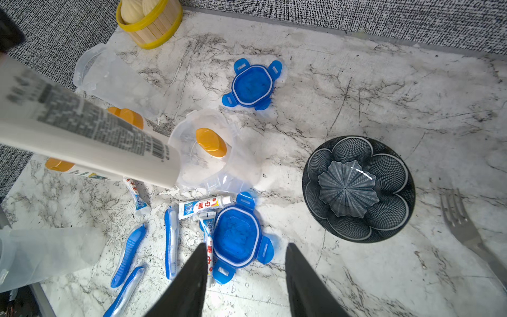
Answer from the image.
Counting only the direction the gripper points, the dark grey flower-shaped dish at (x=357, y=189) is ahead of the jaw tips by 14 cm.
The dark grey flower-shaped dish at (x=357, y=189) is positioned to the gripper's right.
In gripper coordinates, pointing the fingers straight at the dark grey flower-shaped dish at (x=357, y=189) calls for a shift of 15 cm to the right and 6 cm down.
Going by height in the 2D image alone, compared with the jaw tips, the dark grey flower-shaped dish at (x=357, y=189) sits higher.
